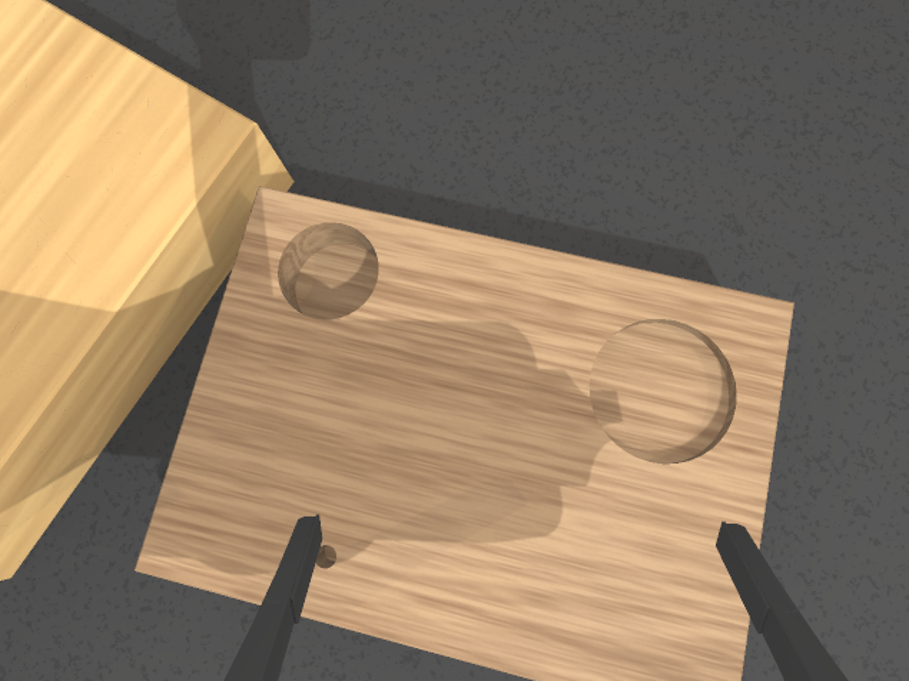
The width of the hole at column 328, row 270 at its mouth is 2.5 cm.
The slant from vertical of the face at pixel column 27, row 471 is 0°.
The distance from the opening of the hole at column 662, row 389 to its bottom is 0.4 cm.
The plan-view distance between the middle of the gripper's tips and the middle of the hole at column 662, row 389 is 4.6 cm.
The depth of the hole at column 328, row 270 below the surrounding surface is 1.6 cm.
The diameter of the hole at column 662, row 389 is 3.4 cm.
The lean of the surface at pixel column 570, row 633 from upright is 90°.
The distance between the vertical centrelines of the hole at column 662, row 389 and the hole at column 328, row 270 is 8.6 cm.
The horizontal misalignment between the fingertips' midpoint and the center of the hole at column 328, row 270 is 7.3 cm.
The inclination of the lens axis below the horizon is 79°.
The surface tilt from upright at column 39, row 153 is 90°.
